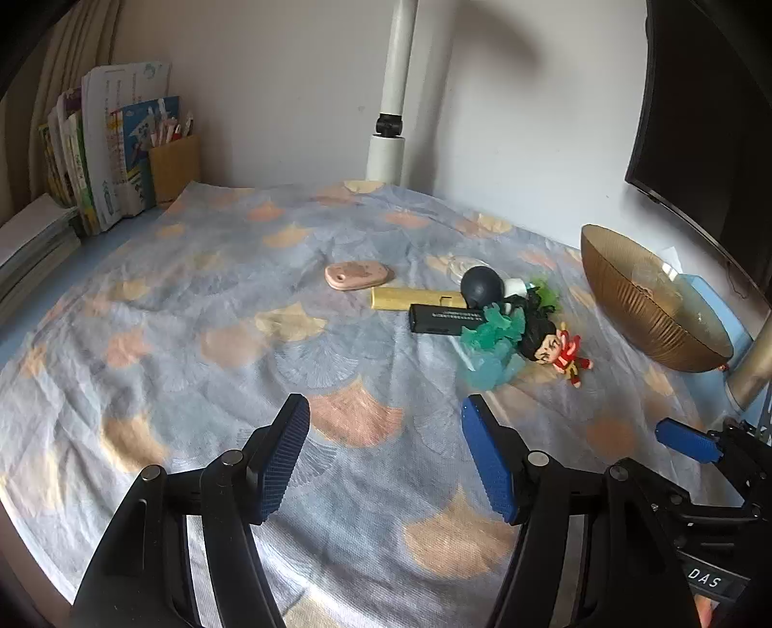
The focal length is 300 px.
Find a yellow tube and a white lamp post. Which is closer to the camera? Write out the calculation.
Yellow tube: pixel (410, 298), depth ≈ 24.1 cm
White lamp post: pixel (389, 135), depth ≈ 32.5 cm
Depths: 24.1 < 32.5
Closer: yellow tube
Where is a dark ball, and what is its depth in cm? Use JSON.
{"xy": [483, 286], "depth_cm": 23.8}
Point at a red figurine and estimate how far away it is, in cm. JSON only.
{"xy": [560, 350], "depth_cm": 19.4}
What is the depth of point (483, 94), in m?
0.323
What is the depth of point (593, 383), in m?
0.199
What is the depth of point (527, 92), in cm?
30.3
